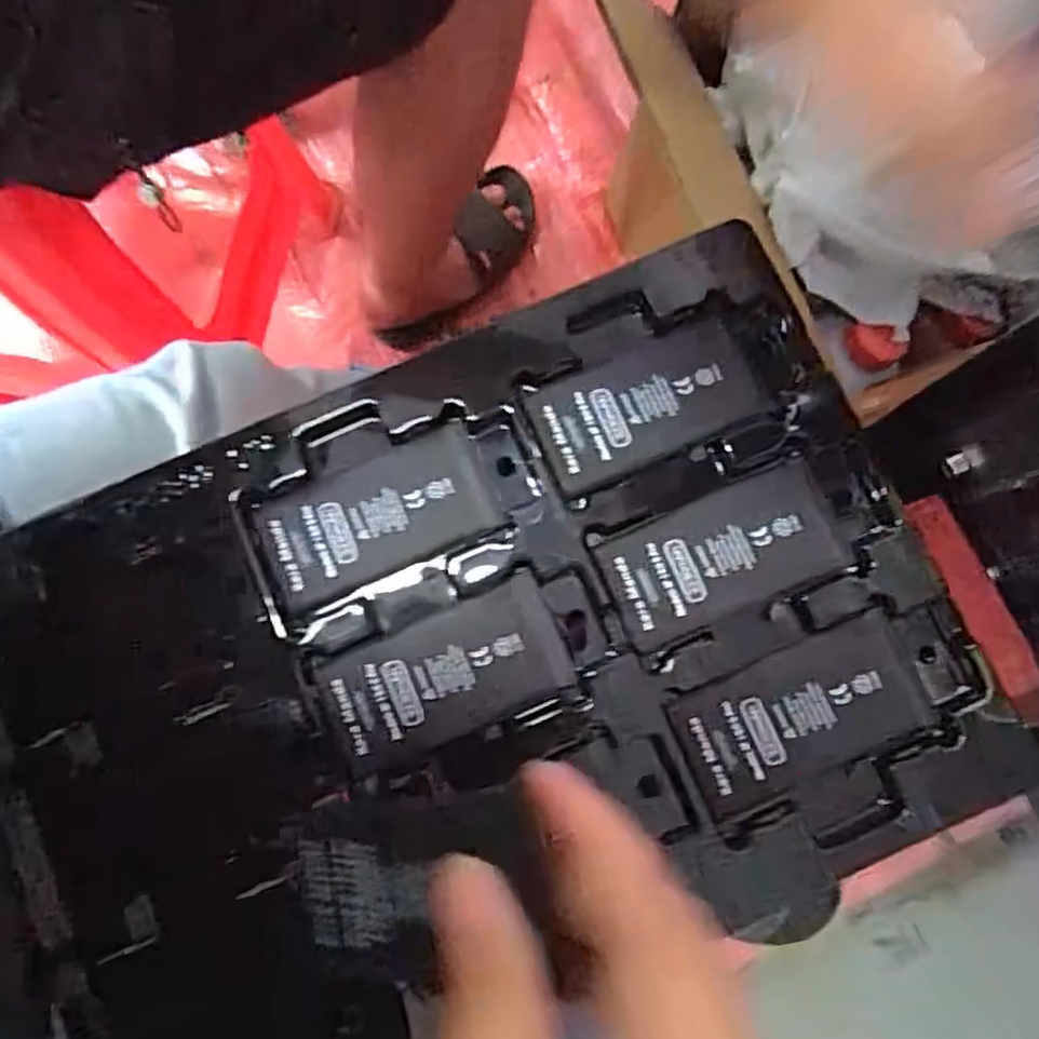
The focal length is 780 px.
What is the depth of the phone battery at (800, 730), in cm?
26.8
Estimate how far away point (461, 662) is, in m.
0.271
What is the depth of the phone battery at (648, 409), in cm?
28.7
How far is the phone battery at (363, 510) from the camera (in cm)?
28.4
